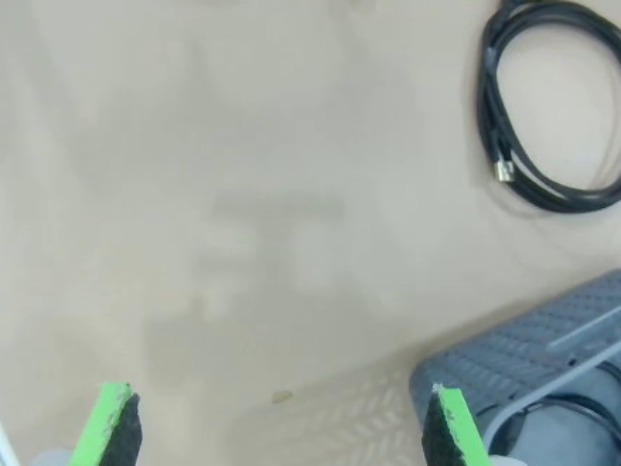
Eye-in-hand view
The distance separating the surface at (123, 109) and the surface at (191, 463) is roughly 0.226 m.
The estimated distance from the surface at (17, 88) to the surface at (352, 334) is 0.271 m.
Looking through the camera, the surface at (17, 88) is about 0.290 m away.
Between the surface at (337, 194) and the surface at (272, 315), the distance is 0.083 m.
